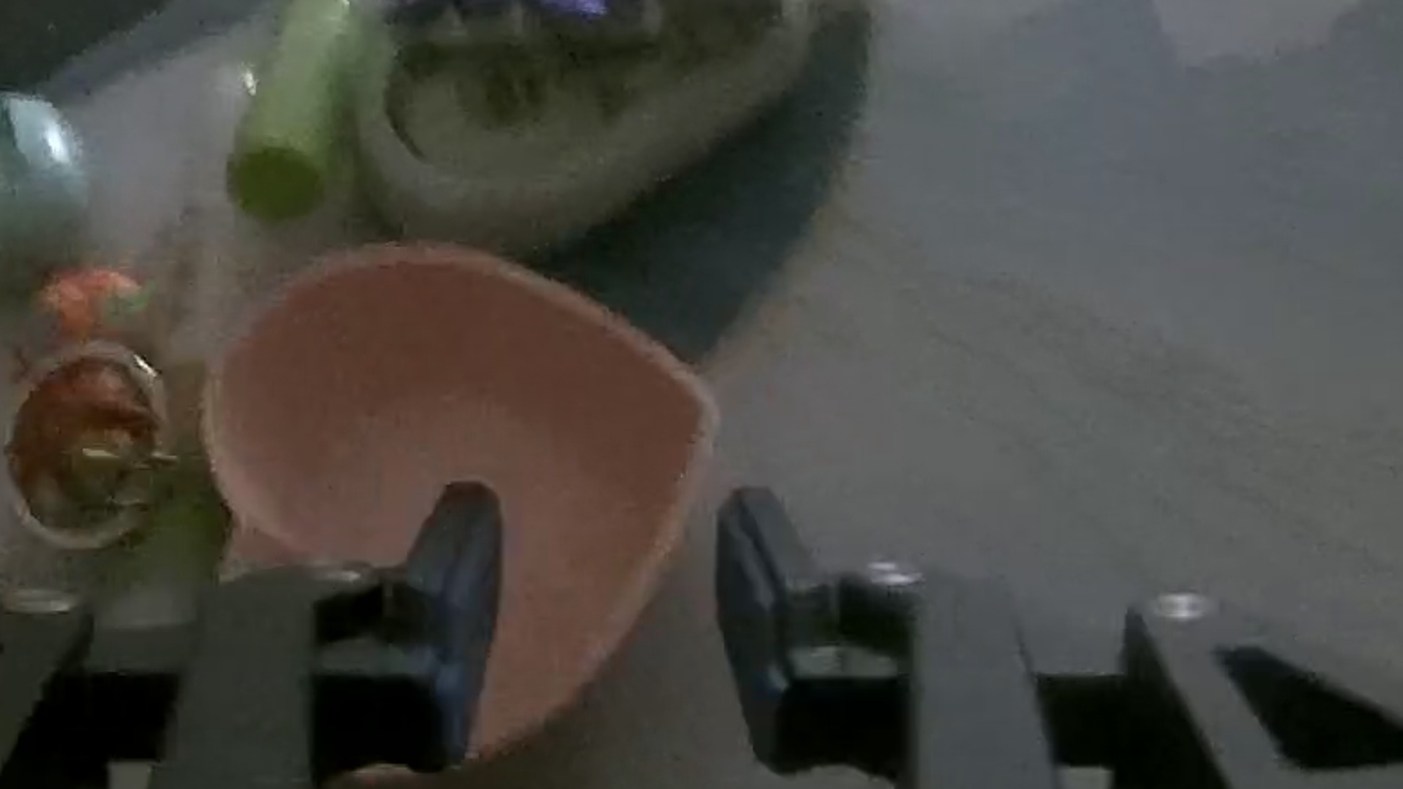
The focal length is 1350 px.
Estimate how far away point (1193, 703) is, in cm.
7.8
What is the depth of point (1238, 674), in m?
0.085
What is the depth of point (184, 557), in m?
0.172
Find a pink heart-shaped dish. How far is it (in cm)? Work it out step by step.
Location: (442, 393)
Endpoints: (273, 296), (640, 612)
Size in the image = sqrt((640 - 273)^2 + (612 - 296)^2) = 484 px
Physical size ≈ 5.9 cm
Distance from the camera = focal length * physical size / size in the image = 1350 * 5.9 / 484 = 16.5 cm
